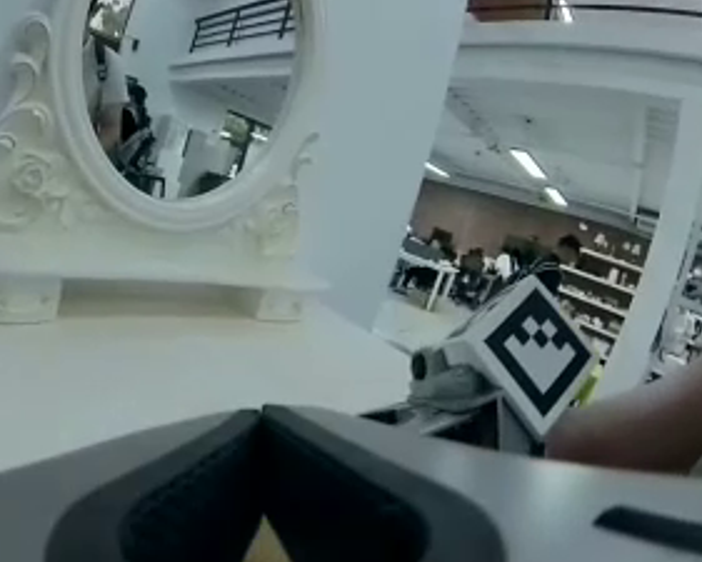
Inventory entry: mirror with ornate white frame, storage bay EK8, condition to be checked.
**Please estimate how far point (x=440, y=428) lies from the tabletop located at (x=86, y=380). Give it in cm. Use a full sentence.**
The distance of point (x=440, y=428) from the tabletop located at (x=86, y=380) is about 38.8 centimeters.

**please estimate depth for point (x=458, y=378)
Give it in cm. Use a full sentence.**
The range from the camera to point (x=458, y=378) is 22.5 centimeters.

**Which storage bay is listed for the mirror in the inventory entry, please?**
Storage bay EK8

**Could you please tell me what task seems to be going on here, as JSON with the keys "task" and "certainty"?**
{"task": "a gripper is being held or moved near a white surface, but the exact goal is unclear", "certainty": "low"}

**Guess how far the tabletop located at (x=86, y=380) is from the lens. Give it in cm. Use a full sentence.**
Along the camera's viewing axis, the tabletop located at (x=86, y=380) is 36.7 centimeters out.

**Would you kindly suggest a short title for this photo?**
Gripper's View of a Bright Workspace

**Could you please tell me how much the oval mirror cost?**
Sorry, the photo can't show its price.

